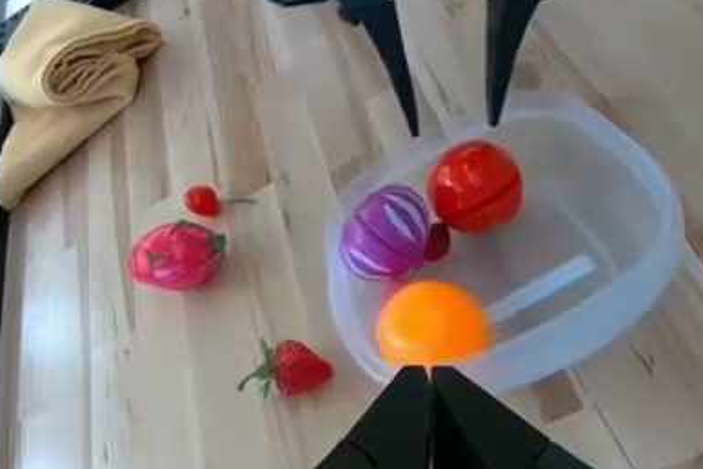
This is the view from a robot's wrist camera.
Question: Which has fewer pixel columns between it and the image's left edge: the pink-red fruit at <177, 251> or the strawberry at <293, 369>?
Answer: the pink-red fruit

Question: If the photo were rotated 90 degrees clockwise, which would be further left: the pink-red fruit at <177, 251> or the strawberry at <293, 369>?
Answer: the strawberry

Question: Which side of the strawberry at <293, 369> needs a block so the pink-red fruit at <177, 251> can't slide sideways into it, right or left, from the camera's view?
Answer: left

